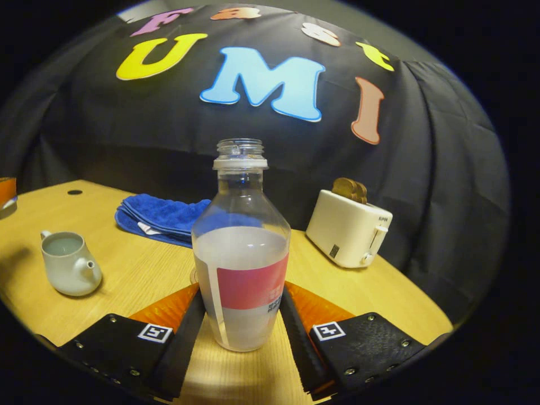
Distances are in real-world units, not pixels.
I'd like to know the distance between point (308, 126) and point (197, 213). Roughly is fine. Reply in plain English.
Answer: As the crow flies, point (308, 126) to point (197, 213) is 42 cm.
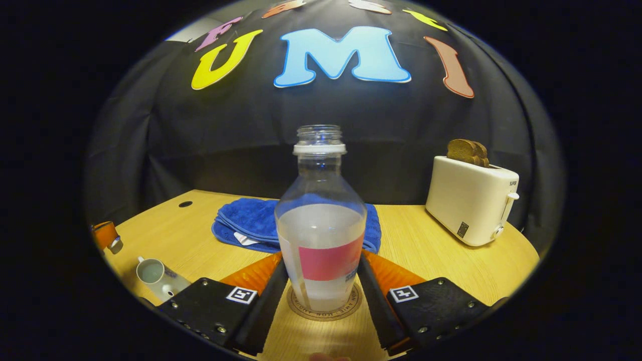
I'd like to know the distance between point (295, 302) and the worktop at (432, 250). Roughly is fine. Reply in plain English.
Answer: As the crow flies, point (295, 302) to the worktop at (432, 250) is 23 cm.
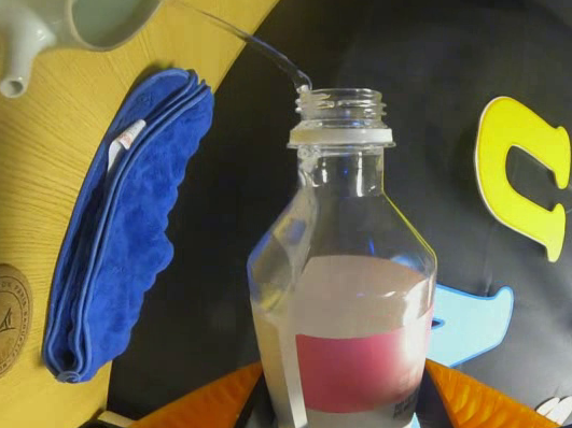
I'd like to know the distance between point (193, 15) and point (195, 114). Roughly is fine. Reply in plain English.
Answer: As the crow flies, point (193, 15) to point (195, 114) is 12 cm.
